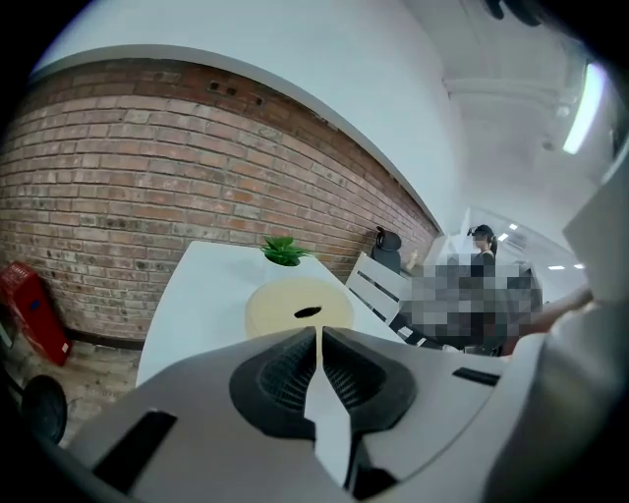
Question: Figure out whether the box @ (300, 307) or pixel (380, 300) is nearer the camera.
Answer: The box @ (300, 307).

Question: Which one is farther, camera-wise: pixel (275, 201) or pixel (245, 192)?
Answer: Pixel (275, 201).

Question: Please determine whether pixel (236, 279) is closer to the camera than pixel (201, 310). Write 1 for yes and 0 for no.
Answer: 0

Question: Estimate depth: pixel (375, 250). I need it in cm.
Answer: 94.1cm.

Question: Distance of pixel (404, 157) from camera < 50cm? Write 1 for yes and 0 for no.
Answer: 0

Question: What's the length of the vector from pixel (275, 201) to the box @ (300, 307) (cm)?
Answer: 54.5cm.

